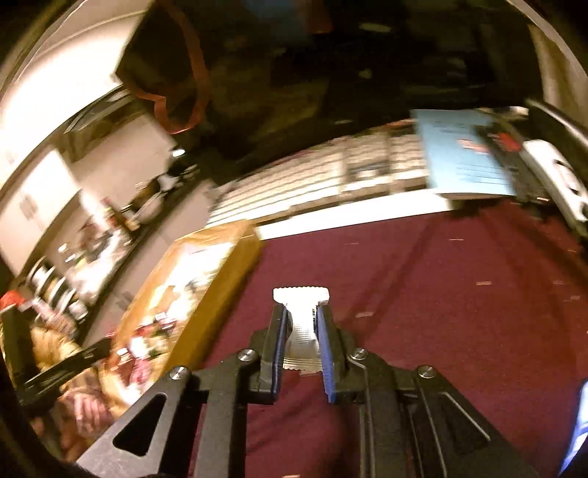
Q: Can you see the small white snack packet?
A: Yep.
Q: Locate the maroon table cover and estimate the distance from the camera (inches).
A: (x=423, y=294), 5.7in
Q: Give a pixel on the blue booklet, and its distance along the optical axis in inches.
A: (x=463, y=151), 6.9in
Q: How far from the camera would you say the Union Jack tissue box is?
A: This image doesn't seem to have a Union Jack tissue box in it.
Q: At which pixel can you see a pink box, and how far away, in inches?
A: I don't see a pink box.
